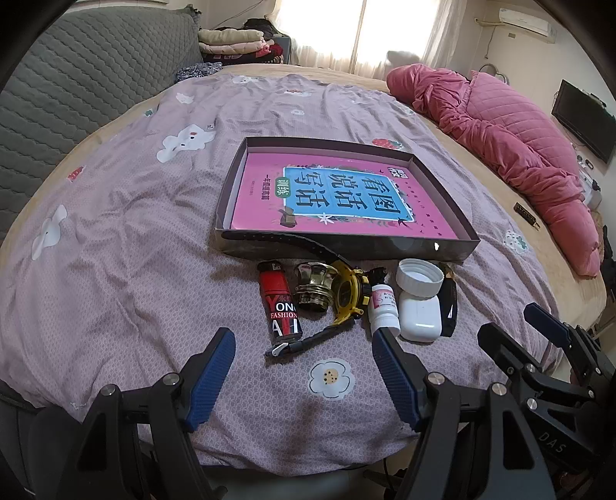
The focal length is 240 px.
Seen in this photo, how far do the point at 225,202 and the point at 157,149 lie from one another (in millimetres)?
259

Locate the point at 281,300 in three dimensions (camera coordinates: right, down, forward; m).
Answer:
(-0.021, 0.027, 0.198)

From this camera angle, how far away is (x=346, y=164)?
14.09 inches

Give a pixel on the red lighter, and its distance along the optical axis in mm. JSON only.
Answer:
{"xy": [278, 301], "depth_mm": 198}

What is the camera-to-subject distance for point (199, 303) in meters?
0.189

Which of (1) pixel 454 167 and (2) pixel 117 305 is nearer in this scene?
(2) pixel 117 305

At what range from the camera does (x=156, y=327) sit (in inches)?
6.67

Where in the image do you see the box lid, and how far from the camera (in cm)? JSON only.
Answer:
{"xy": [346, 247], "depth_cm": 22.4}

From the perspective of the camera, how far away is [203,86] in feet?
2.005

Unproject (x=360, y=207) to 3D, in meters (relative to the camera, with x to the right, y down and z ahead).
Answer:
(0.069, -0.077, 0.284)

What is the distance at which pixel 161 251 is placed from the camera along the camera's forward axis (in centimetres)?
20.9

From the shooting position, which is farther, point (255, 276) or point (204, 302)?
point (255, 276)

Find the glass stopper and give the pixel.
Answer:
(313,286)

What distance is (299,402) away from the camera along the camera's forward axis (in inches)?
6.12

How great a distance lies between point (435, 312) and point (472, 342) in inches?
2.44

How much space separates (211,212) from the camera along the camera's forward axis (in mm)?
256

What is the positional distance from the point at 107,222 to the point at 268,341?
0.262 metres

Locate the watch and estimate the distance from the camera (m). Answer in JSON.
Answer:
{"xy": [348, 292], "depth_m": 0.205}

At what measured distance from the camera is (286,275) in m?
0.220

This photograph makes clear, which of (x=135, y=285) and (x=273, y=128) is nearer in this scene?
(x=135, y=285)

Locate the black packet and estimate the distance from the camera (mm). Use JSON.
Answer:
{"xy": [448, 304], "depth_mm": 210}

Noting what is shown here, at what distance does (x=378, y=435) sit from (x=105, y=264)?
1.040 feet
